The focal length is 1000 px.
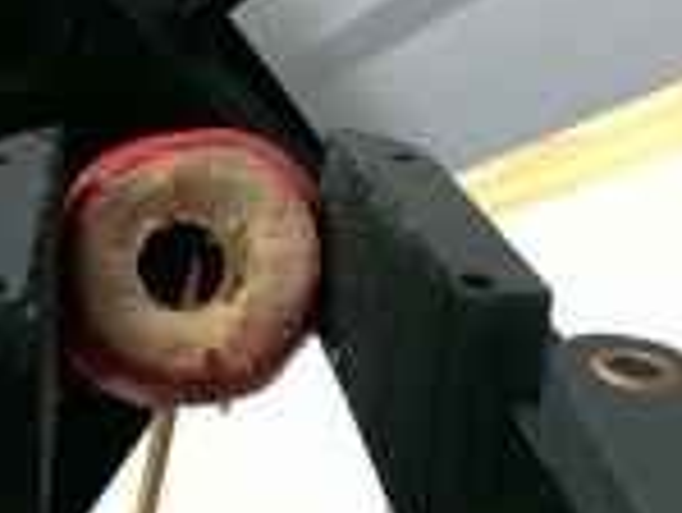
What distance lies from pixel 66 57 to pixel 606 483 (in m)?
1.601

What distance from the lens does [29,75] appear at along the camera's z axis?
1.514 metres

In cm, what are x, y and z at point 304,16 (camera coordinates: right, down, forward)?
(-6.9, -44.3, 183.6)

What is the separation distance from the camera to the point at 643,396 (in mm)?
73

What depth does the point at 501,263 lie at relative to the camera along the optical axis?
8.2 cm

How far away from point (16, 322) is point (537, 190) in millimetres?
441

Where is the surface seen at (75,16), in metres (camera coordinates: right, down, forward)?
(-0.430, -0.392, 1.558)

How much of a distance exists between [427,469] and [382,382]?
0.43 inches

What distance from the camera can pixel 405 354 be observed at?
3.46 inches

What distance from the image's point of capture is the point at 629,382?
75 millimetres

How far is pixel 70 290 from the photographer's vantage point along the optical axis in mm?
105

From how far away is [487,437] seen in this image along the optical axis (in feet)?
0.269

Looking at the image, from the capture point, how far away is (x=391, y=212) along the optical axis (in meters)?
0.091

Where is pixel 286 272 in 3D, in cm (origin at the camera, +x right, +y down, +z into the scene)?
(-0.6, 0.2, 10.9)

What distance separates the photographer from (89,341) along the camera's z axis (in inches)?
4.11
